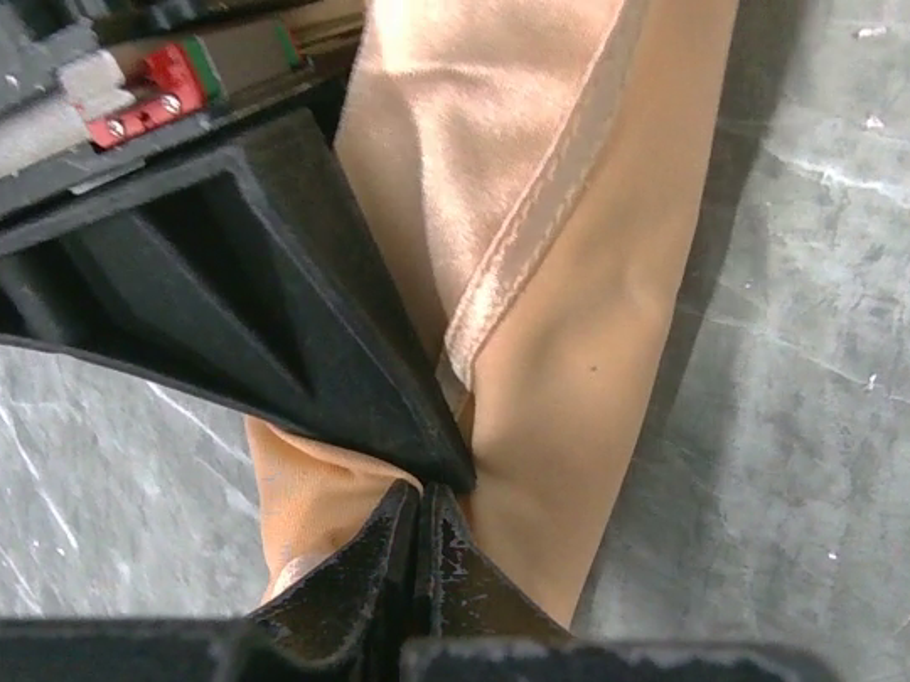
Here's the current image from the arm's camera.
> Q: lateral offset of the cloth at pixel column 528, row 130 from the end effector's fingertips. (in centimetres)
1.7 cm right.
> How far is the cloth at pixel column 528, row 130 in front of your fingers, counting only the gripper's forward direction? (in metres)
0.023 m.
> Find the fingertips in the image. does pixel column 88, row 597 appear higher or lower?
Lower.
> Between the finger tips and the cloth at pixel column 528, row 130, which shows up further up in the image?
The cloth at pixel column 528, row 130.
